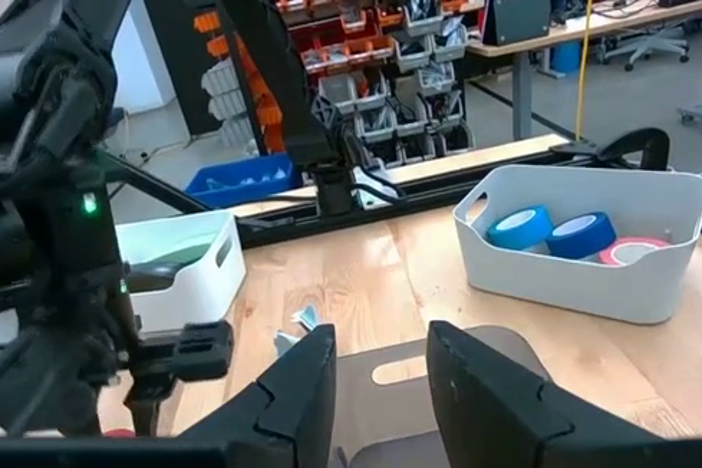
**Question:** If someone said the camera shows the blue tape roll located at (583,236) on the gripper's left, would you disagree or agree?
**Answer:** Disagree.

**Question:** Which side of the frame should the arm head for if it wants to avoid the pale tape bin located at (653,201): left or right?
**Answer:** Left.

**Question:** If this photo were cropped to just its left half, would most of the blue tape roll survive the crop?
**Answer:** No.

